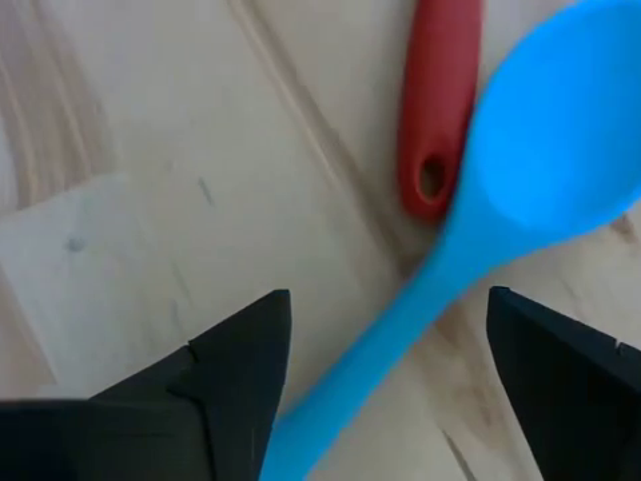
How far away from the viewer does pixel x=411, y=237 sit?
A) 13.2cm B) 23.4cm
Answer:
A
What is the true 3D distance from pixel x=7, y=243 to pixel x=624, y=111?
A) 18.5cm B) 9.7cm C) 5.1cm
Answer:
A
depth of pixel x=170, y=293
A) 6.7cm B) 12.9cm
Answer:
B
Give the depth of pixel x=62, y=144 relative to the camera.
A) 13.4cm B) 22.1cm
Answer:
A
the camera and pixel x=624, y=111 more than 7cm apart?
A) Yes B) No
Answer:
A
